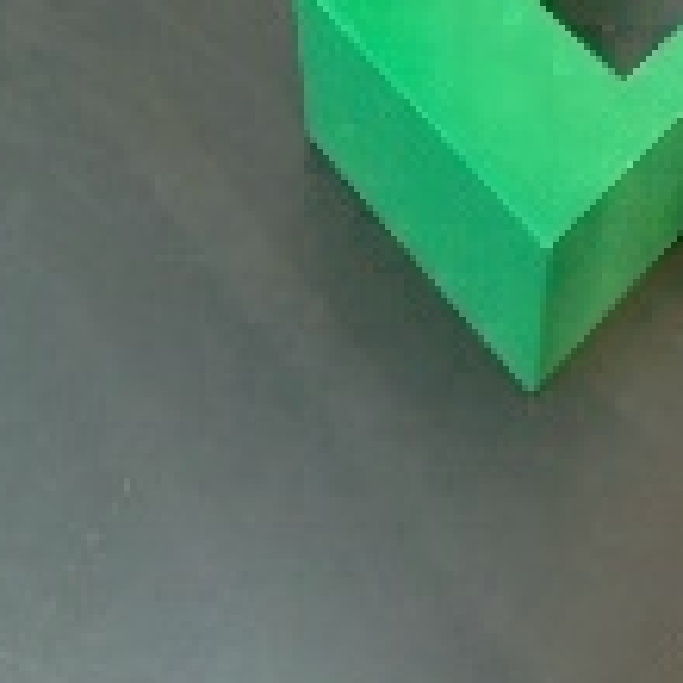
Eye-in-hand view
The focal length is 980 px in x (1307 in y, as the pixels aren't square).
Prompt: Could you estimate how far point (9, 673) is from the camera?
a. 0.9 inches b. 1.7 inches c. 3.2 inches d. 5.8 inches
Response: d

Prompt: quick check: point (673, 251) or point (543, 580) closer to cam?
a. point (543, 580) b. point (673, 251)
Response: a

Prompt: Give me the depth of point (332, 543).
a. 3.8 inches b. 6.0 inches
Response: b

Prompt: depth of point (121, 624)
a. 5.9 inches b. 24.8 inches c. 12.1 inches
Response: a

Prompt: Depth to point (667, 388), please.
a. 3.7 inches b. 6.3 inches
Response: b

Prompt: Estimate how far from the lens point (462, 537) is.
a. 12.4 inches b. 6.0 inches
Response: b

